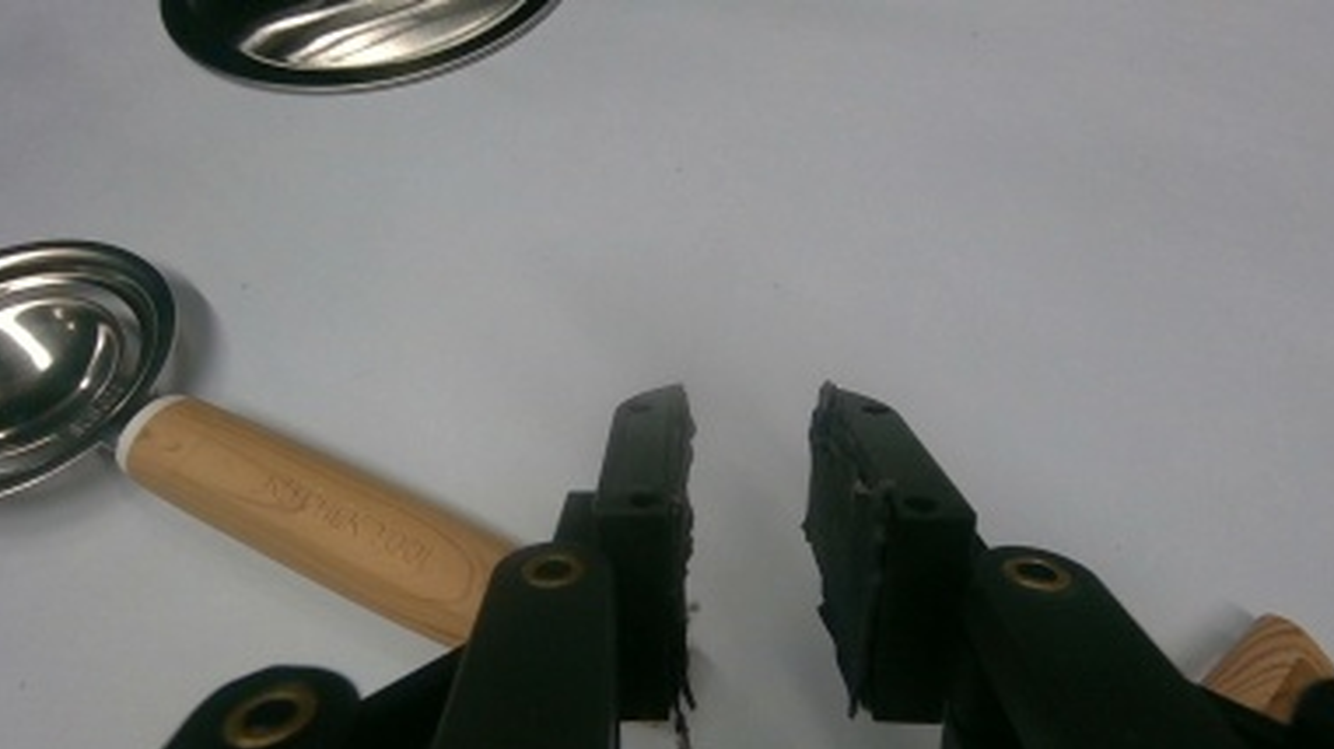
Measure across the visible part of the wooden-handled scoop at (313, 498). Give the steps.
True size ~ 2.3 cm
Opposite edges: (282, 561), (335, 455)
Apparent size = sqrt((335 - 282)**2 + (561 - 455)**2) = 119 px
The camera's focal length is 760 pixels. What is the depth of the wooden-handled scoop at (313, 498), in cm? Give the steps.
Distance = focal length * true size / apparent size = 760 * 2.3 / 119 = 14.7 cm
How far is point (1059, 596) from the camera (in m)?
0.069
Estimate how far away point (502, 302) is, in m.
0.194
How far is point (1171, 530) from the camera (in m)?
0.160
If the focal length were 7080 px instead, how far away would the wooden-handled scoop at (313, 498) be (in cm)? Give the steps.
Distance = focal length * true size / apparent size = 7080 * 2.3 / 119 = 136.8 cm
